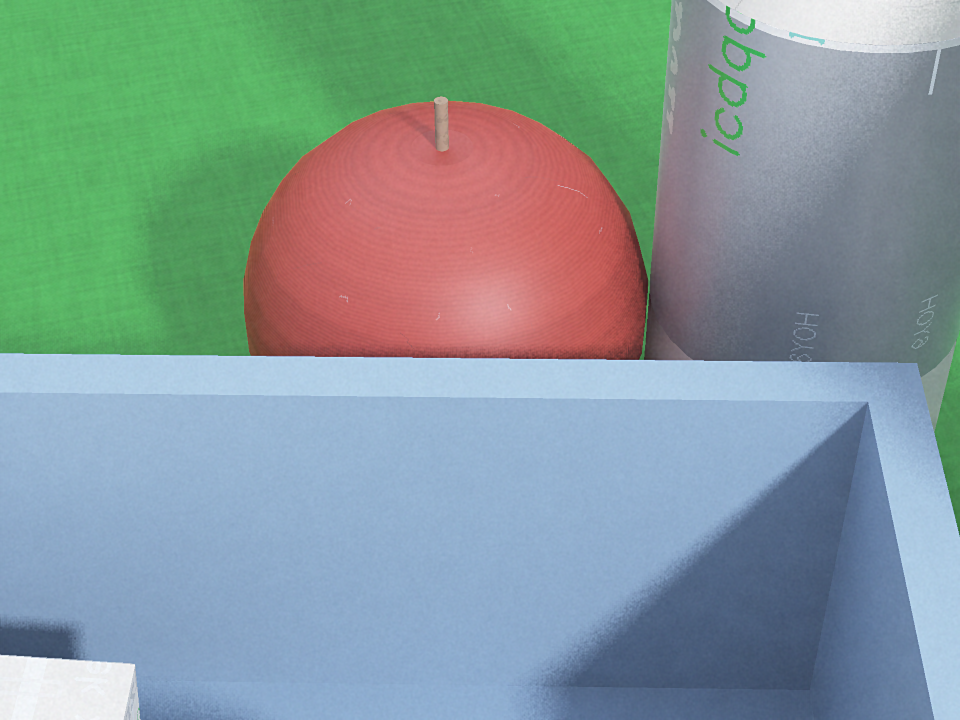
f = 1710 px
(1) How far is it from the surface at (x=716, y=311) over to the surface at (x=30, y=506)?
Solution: about 4.9 inches
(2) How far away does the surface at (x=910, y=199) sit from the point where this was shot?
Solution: about 11.1 inches
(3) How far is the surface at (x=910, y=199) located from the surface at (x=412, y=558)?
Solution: about 4.0 inches
